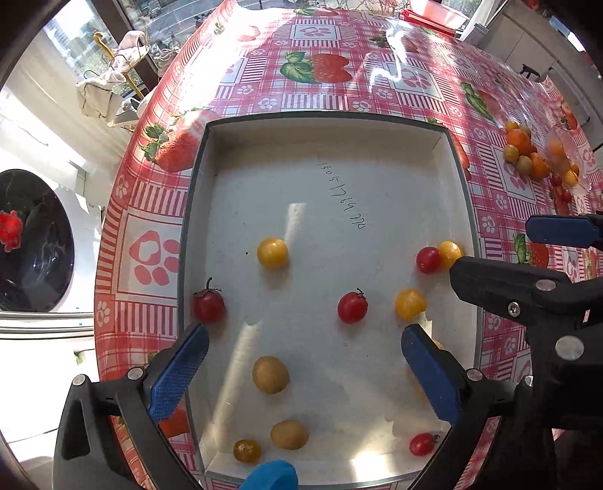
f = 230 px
[request] quick one: does the cherry tomato at pixel <352, 307> move right or left to get to the tray at pixel <260, 179>?
[reply] Left.
[request] The gripper's maximum opening is 0.9 cm. Is the cherry tomato at pixel <352, 307> too wide to go between the fingers? Reply YES or NO.
[reply] YES.
[request] If the tray at pixel <260, 179> were slid to the cherry tomato at pixel <352, 307>, which way would it move in the image, down or up?
[reply] Down.
